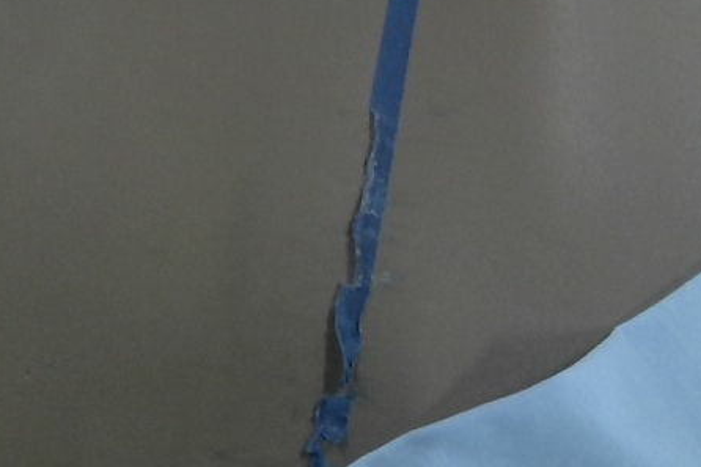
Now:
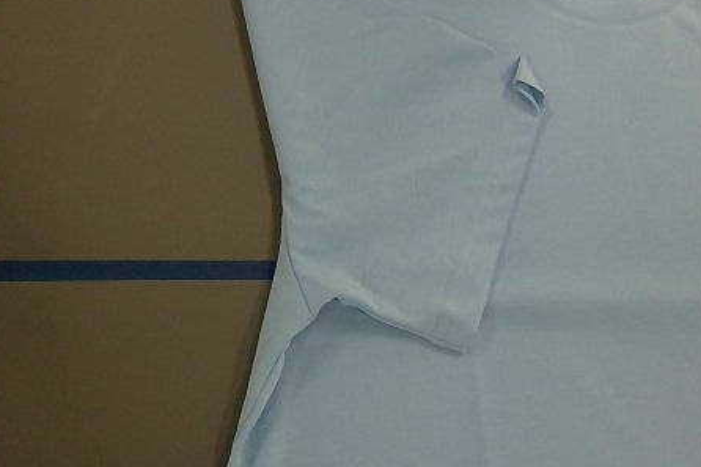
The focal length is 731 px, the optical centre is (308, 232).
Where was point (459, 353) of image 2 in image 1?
out of view
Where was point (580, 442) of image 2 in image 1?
out of view
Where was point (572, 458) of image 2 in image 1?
out of view
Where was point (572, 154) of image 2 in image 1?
out of view
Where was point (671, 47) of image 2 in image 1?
out of view
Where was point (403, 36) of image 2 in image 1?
out of view
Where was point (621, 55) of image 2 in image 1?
out of view
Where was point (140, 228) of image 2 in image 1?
out of view
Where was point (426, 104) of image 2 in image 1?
out of view
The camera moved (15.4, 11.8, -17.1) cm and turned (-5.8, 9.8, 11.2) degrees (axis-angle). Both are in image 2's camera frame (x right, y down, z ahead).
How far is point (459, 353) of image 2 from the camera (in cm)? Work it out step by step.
In image 1: out of view, so can't triangulate
Depth: about 38.1 cm
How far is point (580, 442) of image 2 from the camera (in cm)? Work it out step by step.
In image 1: out of view, so can't triangulate
Depth: about 38.2 cm
